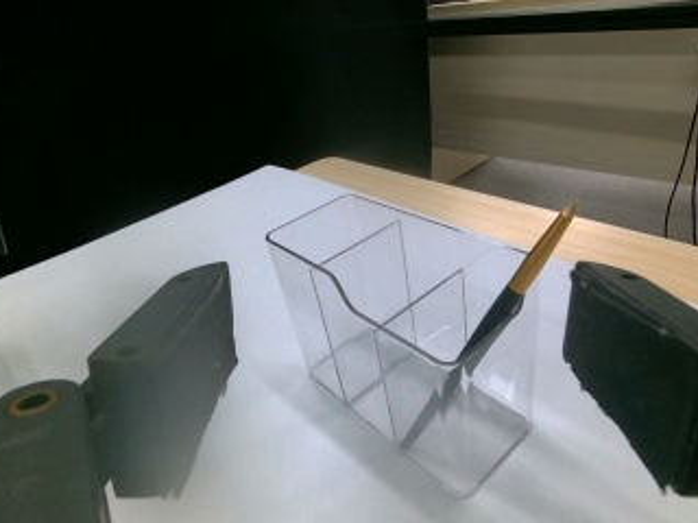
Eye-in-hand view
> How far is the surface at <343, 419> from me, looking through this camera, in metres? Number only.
0.265
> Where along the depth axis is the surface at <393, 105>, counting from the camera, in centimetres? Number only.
136.1
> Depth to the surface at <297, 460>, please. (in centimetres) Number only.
24.7
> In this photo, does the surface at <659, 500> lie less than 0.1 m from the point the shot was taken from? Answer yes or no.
no
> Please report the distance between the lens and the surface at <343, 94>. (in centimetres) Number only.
127.0
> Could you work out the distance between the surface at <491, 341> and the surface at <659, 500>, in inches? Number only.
4.2
